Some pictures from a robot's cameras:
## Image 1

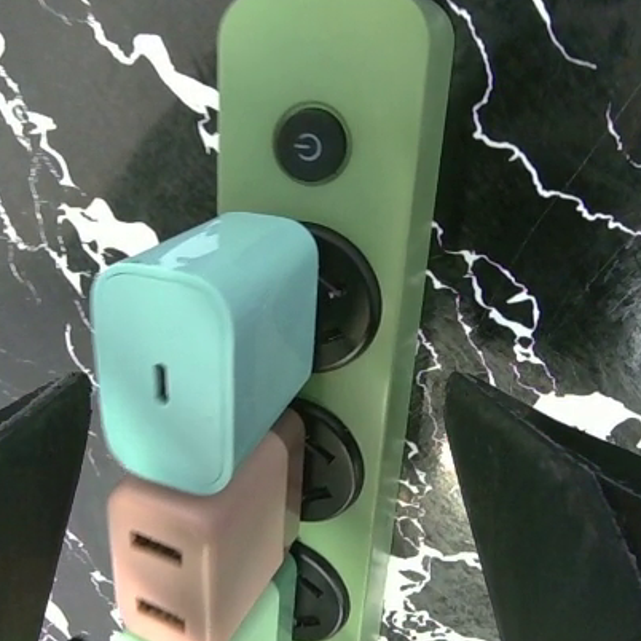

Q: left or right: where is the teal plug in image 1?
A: left
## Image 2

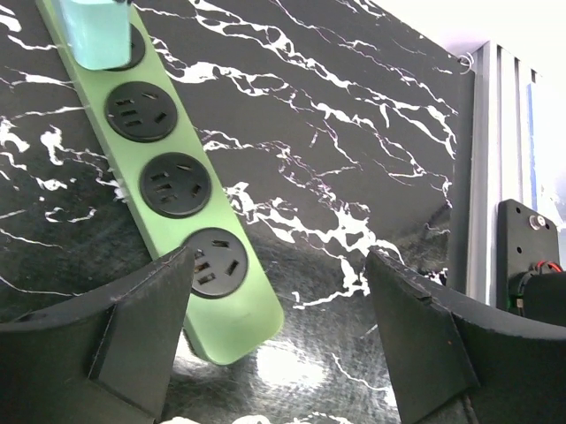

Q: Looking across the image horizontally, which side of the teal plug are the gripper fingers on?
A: right
